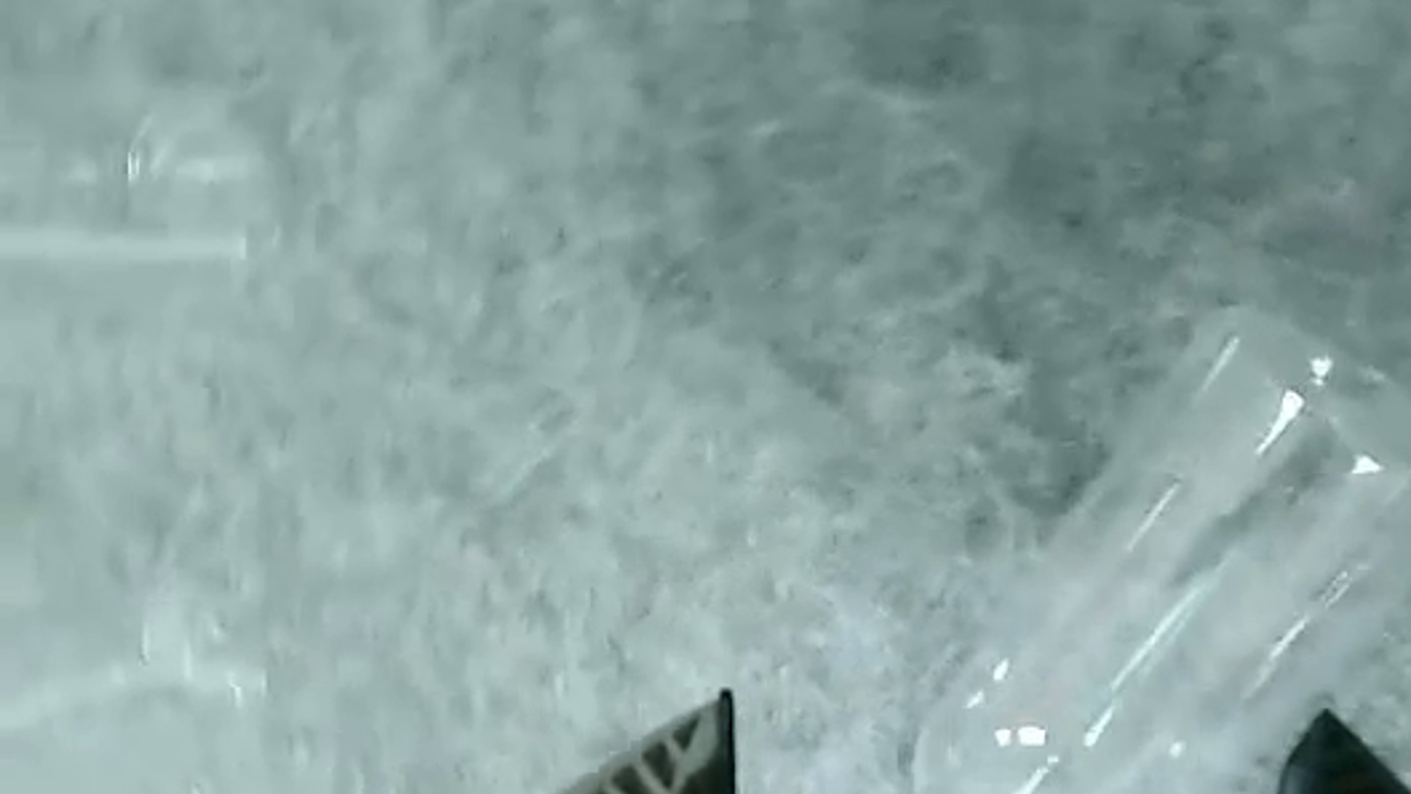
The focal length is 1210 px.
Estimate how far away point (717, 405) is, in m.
0.186
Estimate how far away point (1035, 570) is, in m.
0.184
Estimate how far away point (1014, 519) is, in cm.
18.2
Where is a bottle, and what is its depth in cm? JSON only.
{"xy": [1278, 498], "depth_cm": 17.3}
